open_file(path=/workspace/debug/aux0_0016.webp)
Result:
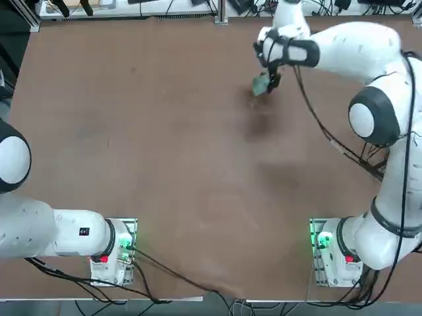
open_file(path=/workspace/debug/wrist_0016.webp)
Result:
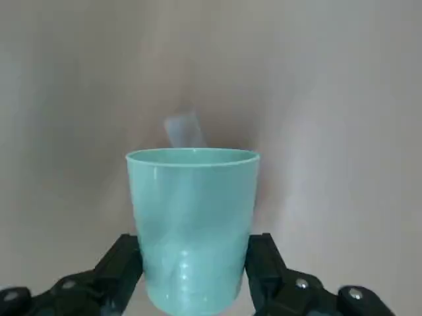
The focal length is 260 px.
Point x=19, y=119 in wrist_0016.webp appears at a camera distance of 247 millimeters.
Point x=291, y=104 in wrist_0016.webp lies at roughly 222 millimeters from the camera.
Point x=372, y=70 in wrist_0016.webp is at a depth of 214 millimeters.
